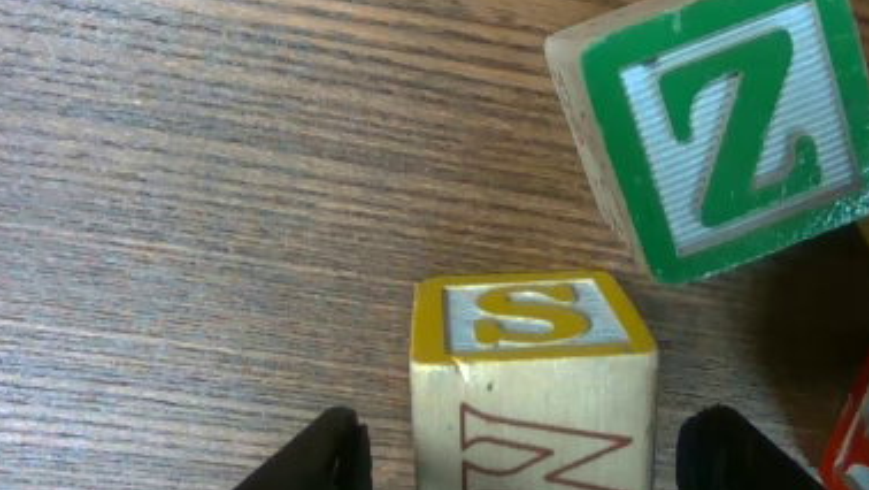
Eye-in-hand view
Operator: How big is the sideways gap from the hand to the green cube, and which way?
Robot: Right by 0.8 inches.
Operator: How far up or down in the gripper frame must the TCP shift to be aligned with the green cube?
Robot: Up by 1.9 inches.
Operator: what depth is the green cube at
Robot: 3.2 inches.
